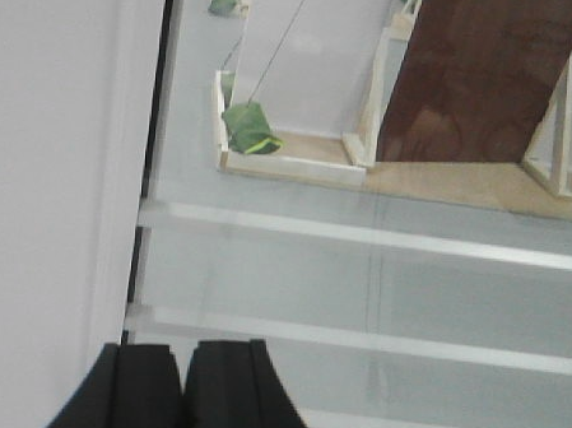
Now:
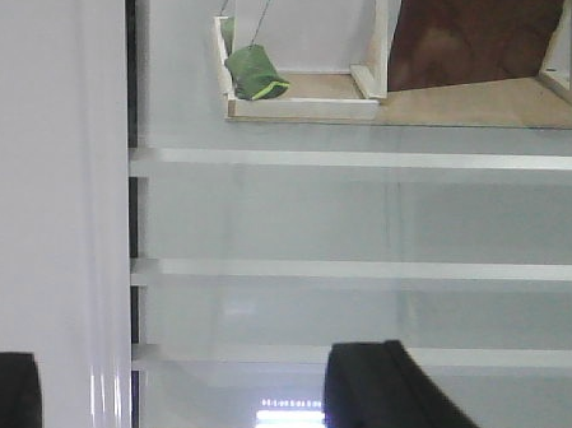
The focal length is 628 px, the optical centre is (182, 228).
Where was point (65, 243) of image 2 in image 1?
[65, 282]
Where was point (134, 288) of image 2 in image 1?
[125, 333]
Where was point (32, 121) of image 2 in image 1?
[51, 165]
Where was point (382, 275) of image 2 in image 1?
[359, 344]
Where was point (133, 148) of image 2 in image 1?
[143, 200]
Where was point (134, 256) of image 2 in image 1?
[130, 301]
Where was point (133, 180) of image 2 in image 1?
[139, 229]
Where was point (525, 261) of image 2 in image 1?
[492, 345]
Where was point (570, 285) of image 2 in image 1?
[532, 372]
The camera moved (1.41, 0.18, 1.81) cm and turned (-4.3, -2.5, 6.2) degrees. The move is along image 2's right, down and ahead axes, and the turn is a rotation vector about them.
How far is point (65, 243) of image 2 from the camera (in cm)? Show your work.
Match in image 1: (65, 282)
Lens distortion: small
Without the rotation = (65, 282) rotated by (4.3, 2.5, -6.2) degrees = (97, 245)
Parallax in x = 97 - 65 = 32 px
Pixels from centre = 97 - 182 = -85 px
Depth = (focal length · move right - pixels from centre · move ahead) / parallax = (628 · 1.41 - (-85) · 1.81) / 32 = (885.48 - (-153.85)) / 32 = 1039.33 / 32 = 32.5 cm
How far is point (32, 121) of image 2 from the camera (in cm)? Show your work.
Match in image 1: (51, 165)
Lens distortion: small
Without the rotation = (51, 165) rotated by (4.3, 2.5, -6.2) degrees = (70, 131)
Parallax in x = 70 - 32 = 38 px
Pixels from centre = 70 - 182 = -112 px
Depth = (focal length · move right - pixels from centre · move ahead) / parallax = (628 · 1.41 - (-112) · 1.81) / 38 = (885.48 - (-202.72)) / 38 = 1088.2 / 38 = 28.6 cm
